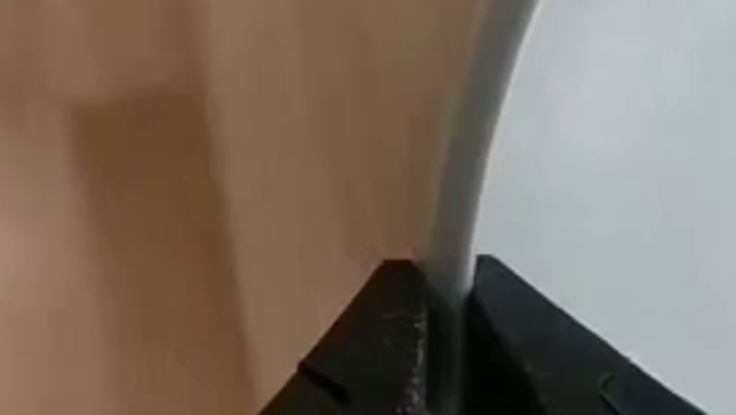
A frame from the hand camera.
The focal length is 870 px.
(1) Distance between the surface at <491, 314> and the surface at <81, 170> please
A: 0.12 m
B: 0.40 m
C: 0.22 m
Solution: A: 0.12 m
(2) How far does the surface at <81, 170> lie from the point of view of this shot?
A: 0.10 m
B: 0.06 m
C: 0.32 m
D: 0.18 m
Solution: D: 0.18 m
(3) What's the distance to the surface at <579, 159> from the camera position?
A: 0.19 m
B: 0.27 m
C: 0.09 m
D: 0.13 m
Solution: D: 0.13 m
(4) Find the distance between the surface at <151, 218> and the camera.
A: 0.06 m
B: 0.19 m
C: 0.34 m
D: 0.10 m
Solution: B: 0.19 m
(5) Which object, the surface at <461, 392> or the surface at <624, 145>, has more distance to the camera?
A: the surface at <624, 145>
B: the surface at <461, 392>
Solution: A: the surface at <624, 145>
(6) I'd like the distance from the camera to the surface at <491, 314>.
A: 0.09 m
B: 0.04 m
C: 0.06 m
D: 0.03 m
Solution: A: 0.09 m
